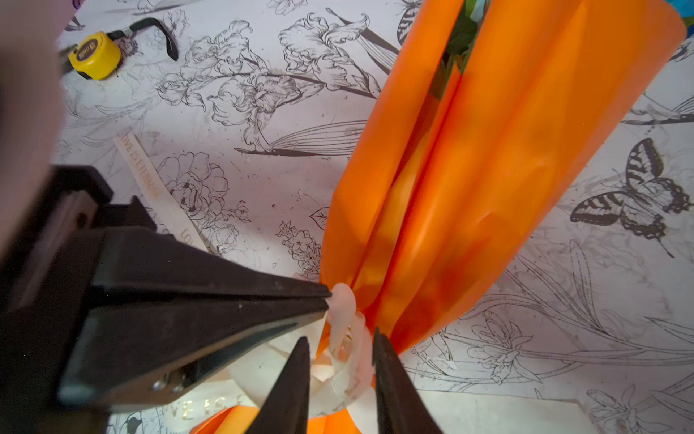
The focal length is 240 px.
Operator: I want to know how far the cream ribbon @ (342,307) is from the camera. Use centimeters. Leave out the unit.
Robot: 12.1
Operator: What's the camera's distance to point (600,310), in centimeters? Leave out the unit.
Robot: 17.8
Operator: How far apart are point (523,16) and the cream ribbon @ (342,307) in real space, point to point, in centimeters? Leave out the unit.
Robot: 14.0
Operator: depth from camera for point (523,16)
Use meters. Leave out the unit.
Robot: 0.099
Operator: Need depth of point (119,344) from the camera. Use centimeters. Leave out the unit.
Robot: 6.5
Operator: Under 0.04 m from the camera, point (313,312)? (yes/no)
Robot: No.
